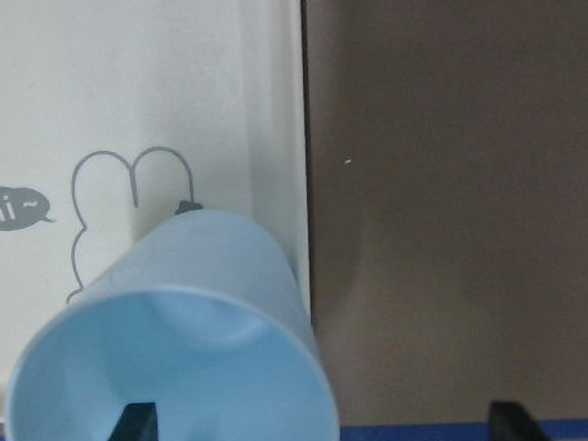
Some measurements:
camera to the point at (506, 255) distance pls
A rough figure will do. 0.22 metres
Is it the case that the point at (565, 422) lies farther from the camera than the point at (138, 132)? yes
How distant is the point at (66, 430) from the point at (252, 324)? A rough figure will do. 0.08 metres
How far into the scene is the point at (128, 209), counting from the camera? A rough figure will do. 0.21 metres
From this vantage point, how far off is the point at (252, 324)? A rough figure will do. 0.22 metres
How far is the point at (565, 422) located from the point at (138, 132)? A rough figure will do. 0.20 metres
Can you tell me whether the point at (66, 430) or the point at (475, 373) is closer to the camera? the point at (66, 430)
